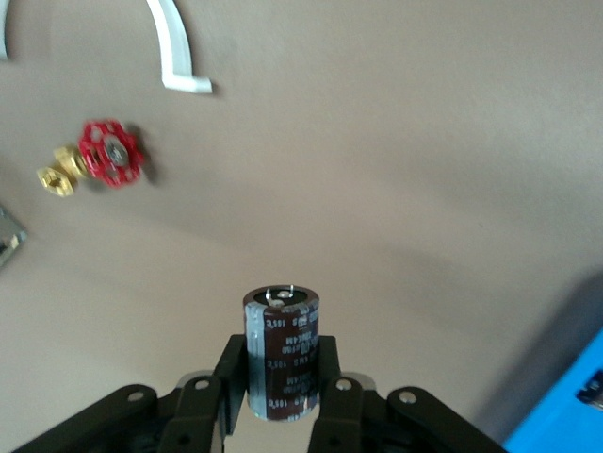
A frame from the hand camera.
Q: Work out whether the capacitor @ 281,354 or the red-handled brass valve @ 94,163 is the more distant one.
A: The red-handled brass valve.
